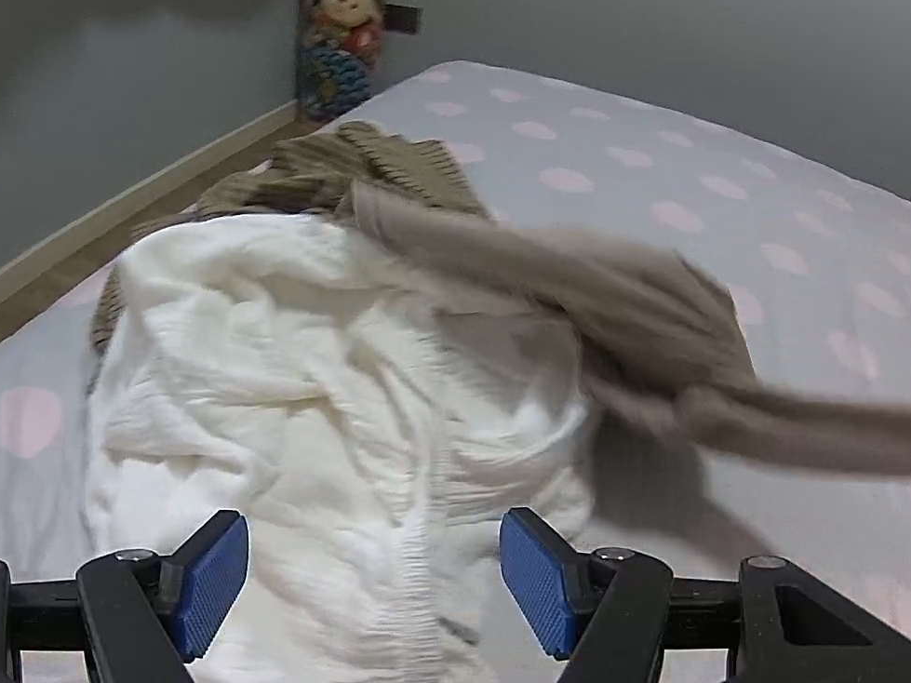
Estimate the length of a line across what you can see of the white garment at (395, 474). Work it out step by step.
Actual size ≈ 32.7 cm
Edge pixels: (88, 471), (582, 477)
Size in pixels = √((582 − 88)² + (477 − 471)²) = 494 px
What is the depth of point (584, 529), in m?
0.443
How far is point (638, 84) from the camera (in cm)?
177.9
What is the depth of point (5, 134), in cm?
120.8
